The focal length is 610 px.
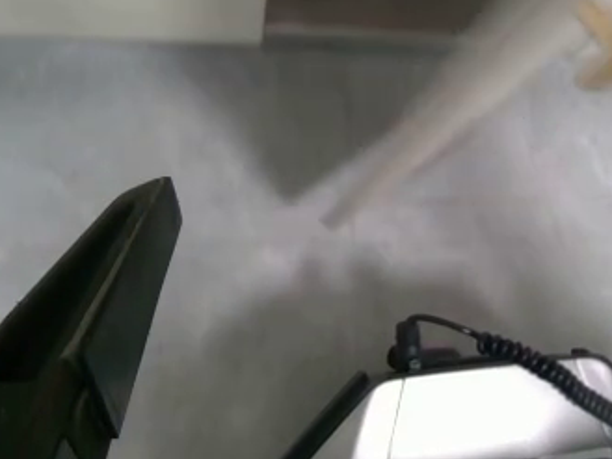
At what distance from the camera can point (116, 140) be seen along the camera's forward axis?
0.78m

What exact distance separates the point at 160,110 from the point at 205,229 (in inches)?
6.40

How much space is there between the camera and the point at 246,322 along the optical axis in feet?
2.50

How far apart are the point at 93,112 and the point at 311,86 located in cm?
27.7

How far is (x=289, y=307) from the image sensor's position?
2.526 ft

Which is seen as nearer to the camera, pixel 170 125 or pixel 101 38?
pixel 101 38

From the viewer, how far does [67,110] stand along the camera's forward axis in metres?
0.77

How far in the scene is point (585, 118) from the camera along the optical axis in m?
0.87

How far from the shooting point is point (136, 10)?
62.1 cm

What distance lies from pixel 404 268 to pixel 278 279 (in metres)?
0.17

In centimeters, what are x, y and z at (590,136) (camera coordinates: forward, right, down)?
(86.7, 42.3, -13.9)

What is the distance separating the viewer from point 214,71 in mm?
806

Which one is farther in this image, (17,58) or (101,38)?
(17,58)

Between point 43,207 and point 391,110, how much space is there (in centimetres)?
45.7

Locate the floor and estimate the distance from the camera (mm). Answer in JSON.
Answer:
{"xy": [406, 196], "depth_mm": 815}

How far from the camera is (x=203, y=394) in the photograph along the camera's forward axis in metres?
0.74

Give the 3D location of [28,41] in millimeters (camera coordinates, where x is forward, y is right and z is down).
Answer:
(777, -340, -233)
